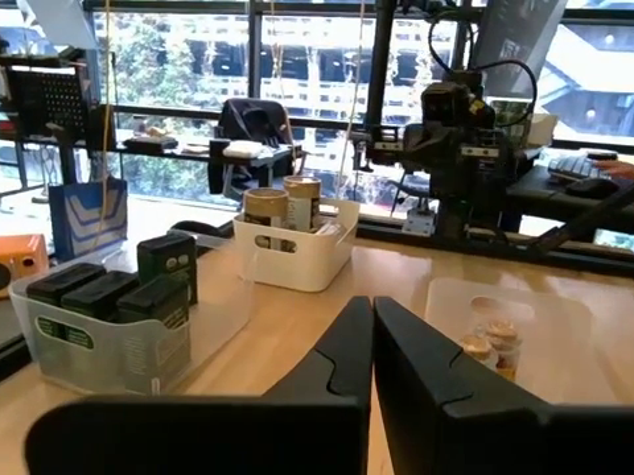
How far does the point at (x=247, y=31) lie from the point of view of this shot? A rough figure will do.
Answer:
3.4m
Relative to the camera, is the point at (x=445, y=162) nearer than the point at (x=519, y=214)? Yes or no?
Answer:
yes
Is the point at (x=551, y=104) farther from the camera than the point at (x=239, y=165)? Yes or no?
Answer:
yes
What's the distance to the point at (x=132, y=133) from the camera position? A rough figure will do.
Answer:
2.4m
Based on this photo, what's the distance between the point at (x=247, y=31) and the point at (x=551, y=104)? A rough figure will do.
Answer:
2.4m
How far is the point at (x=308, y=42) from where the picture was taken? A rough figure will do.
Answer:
3.4m
